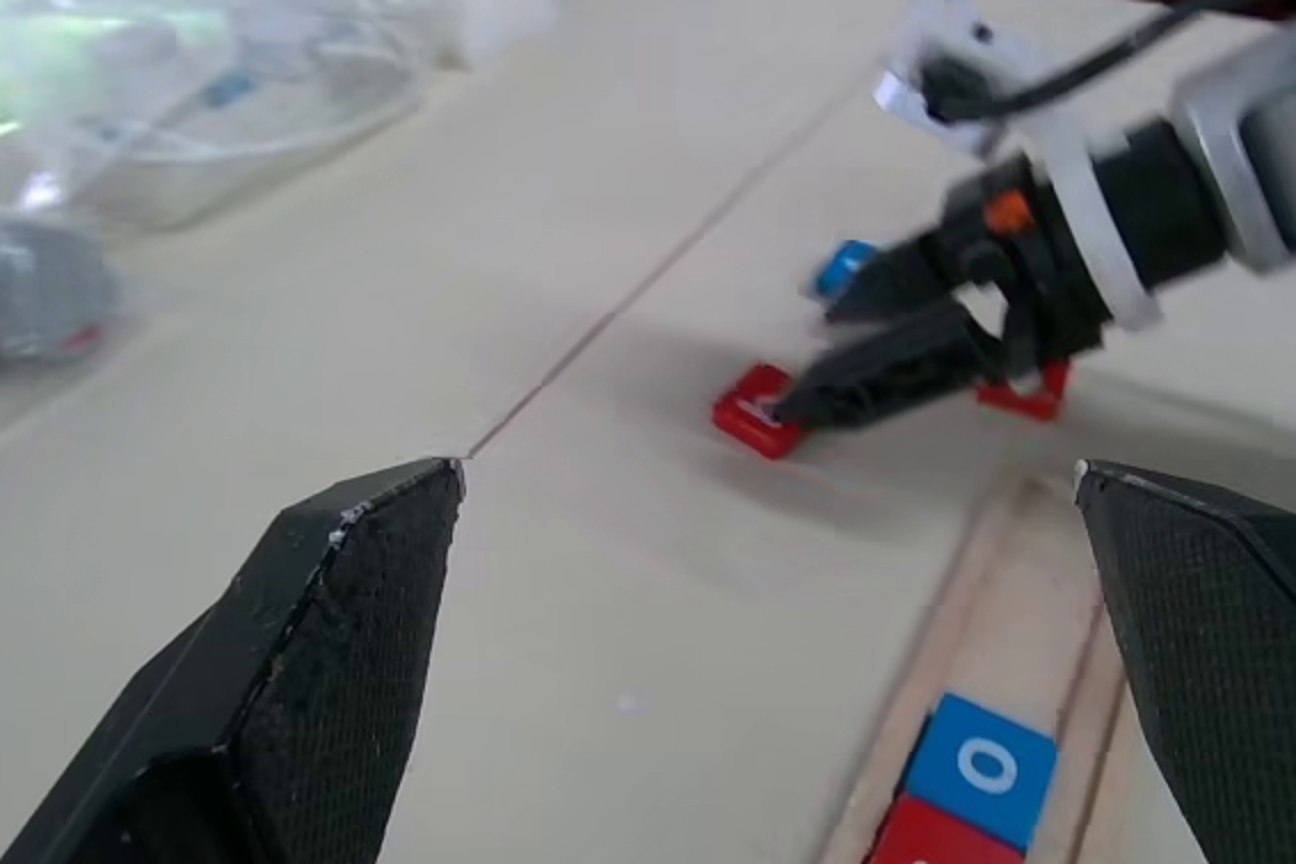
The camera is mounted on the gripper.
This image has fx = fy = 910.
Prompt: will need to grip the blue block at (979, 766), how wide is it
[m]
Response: The blue block at (979, 766): about 0.030 metres.

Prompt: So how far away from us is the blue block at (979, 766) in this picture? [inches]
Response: The camera is 8.8 inches from the blue block at (979, 766).

